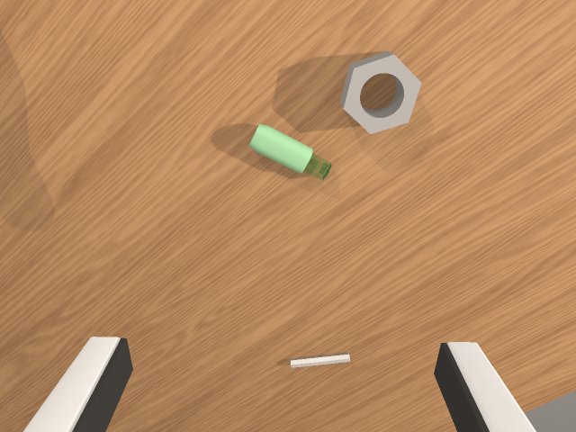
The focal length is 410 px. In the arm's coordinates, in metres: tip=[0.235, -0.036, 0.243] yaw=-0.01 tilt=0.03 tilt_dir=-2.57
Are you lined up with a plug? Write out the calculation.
Plug: at (289, 152)
Going straight down, the gripper lands at: (293, 150)
Offset right in the image ≈ -0.002 m
Offset up in the image ≈ -0.001 m
Image right, in the arm's axes = (cos(yaw), sin(yaw)) = (cos(-0.01), sin(-0.01)) = (1.000, -0.010)
Image up, in the arm's axes = (-sin(yaw), cos(yaw)) = (0.010, 1.000)
Move = offset right × image right + offset up × image up = -0.002 × (1.000, -0.010) + (-0.001) × (0.010, 1.000) = (-0.002, -0.001) m
New position = tip + move = (0.235, -0.036) + (-0.002, -0.001) = (0.233, -0.037) m
Distance to move = √((-0.002)² + (-0.001)²) = 0.002 m
Lined up (within 0.02 m)? 0.002 < 0.02, so yes
